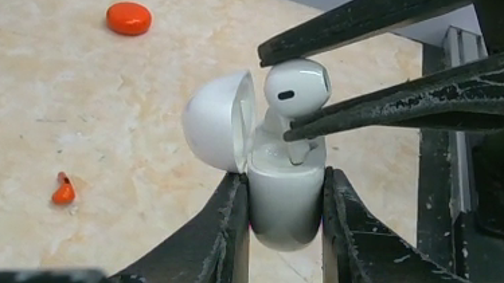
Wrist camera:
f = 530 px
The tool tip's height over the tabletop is 220 mm.
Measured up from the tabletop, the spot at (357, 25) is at 271 mm.
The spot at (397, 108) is 260 mm above the tabletop.
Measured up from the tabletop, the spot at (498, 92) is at 271 mm.
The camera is 325 mm above the tabletop.
